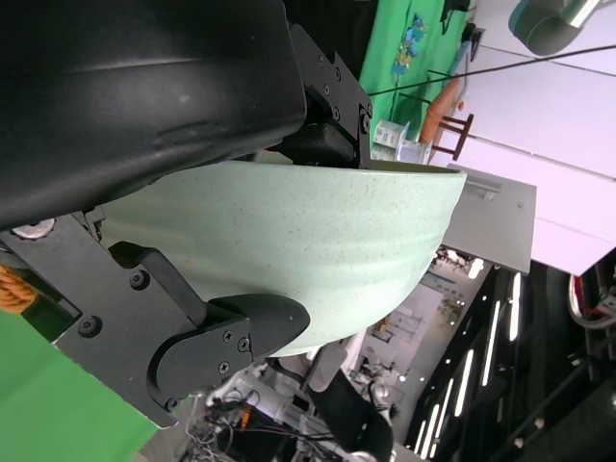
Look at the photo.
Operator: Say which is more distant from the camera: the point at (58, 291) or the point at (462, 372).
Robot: Between the point at (58, 291) and the point at (462, 372), the one lying at greater depth is the point at (462, 372).
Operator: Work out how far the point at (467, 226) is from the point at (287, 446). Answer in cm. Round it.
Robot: distance from the point at (467, 226) to the point at (287, 446) is roughly 244 centimetres
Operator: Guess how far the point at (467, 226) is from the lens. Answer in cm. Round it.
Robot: The point at (467, 226) appears at a camera distance of 115 centimetres.
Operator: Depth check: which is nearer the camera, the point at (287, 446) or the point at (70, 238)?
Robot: Weighing the point at (287, 446) against the point at (70, 238) for camera distance, the nearer is the point at (70, 238).
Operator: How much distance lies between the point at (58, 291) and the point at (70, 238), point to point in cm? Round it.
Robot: distance from the point at (58, 291) to the point at (70, 238) is roughly 1 centimetre
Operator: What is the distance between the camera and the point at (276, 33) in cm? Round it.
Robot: The camera depth at the point at (276, 33) is 7 centimetres.
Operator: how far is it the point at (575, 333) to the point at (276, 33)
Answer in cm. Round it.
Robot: The direct distance between the point at (575, 333) and the point at (276, 33) works out to 575 centimetres.
